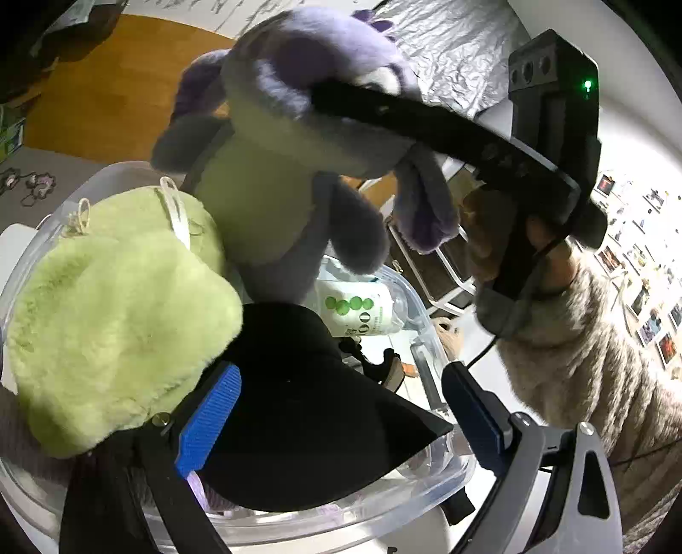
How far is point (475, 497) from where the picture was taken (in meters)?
0.42

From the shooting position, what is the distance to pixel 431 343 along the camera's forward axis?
288 mm

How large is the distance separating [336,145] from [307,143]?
0.01m

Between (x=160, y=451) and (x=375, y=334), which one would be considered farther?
(x=375, y=334)

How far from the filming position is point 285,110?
89mm

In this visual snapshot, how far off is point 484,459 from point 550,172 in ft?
0.35

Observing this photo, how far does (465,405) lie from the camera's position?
8.9 centimetres

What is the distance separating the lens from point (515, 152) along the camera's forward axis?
0.07 metres

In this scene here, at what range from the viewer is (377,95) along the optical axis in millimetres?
85

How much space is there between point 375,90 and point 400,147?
0.110 feet

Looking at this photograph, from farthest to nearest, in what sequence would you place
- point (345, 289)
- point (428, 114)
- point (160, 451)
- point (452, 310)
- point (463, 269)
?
point (452, 310)
point (463, 269)
point (345, 289)
point (428, 114)
point (160, 451)

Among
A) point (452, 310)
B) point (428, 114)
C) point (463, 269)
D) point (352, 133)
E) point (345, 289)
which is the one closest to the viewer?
point (428, 114)

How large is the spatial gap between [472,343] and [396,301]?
0.61 meters

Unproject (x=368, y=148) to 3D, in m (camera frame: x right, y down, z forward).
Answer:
(0.014, -0.068, 0.110)

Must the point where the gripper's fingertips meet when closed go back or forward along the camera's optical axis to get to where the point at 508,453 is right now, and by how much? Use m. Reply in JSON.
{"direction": "back", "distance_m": 0.070}

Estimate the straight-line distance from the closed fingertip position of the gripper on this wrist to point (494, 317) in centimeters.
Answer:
11.3

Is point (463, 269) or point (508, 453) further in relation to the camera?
point (463, 269)

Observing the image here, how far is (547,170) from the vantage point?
65 mm

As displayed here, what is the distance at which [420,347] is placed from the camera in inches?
11.51

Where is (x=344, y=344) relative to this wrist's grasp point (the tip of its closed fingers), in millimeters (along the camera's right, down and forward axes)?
(5, 18, 128)

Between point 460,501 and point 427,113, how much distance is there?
602 mm

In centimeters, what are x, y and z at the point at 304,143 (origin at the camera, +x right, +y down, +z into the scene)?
(-1.6, -6.7, 10.4)

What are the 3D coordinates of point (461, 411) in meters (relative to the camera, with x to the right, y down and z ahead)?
(0.050, 0.049, 0.091)

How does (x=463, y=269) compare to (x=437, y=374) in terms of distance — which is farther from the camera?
(x=463, y=269)

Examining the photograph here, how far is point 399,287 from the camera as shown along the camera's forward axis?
1.013 ft

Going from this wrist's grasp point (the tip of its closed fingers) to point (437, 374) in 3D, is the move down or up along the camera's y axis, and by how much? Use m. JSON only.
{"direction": "down", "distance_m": 0.058}
